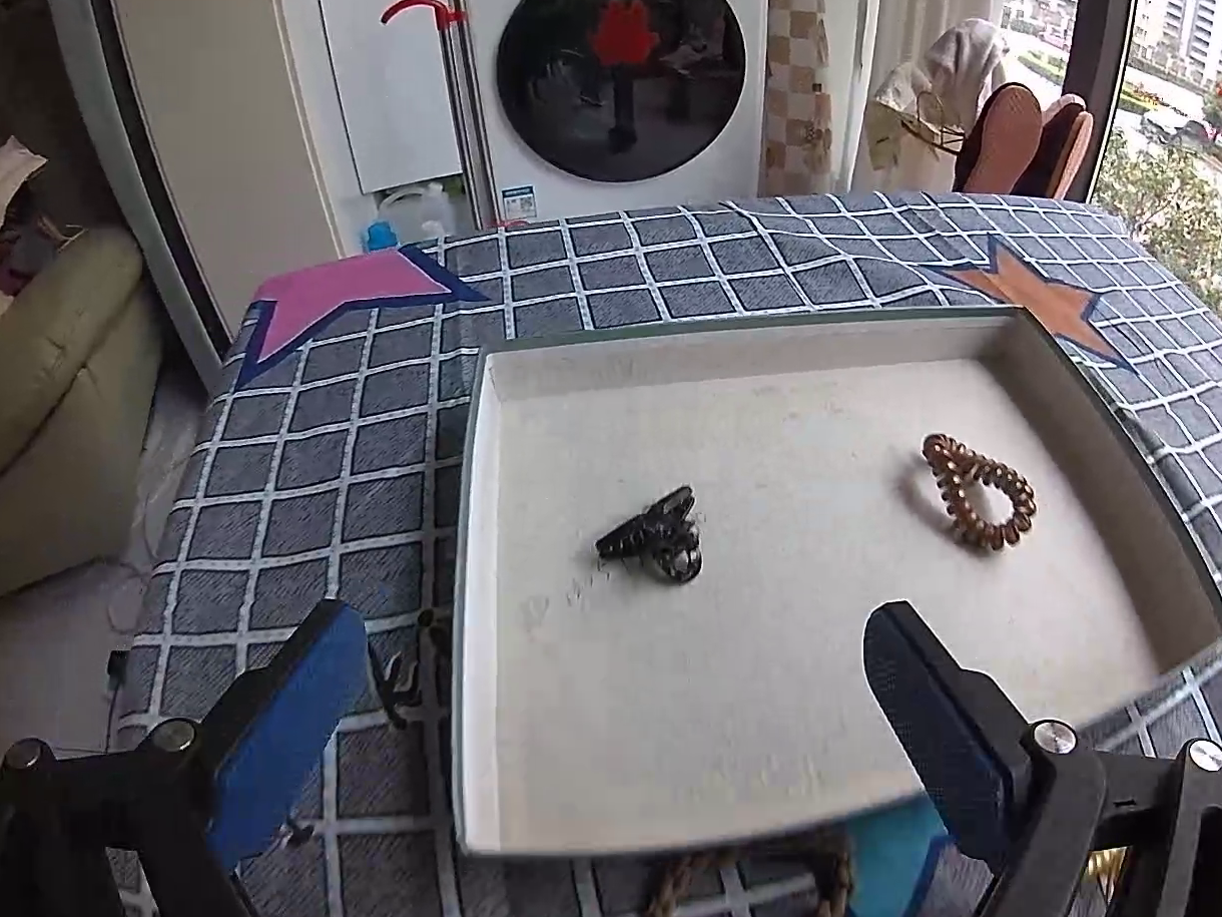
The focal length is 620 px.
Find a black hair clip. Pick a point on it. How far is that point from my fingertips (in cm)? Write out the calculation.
Where the fingertips would meet: at (612, 591), depth ≈ 13.1 cm
Black hair clip: at (659, 533), depth ≈ 21.9 cm
Ahead = object depth − fingertip depth = 21.9 − 13.1 = 8.8 cm
Right of the fingertips ≈ 1.7 cm
Down from the fingertips ≈ 0.2 cm
Total distance = √(ahead² + right² + down²) = √(8.8² + 1.7² + 0.2²) = 9.0 cm
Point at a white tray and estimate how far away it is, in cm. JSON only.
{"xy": [626, 710], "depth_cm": 18.9}
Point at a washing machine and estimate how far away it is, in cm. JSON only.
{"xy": [615, 4], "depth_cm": 94.9}
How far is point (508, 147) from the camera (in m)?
1.127
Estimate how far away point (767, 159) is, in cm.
130.8
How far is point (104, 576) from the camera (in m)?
0.819
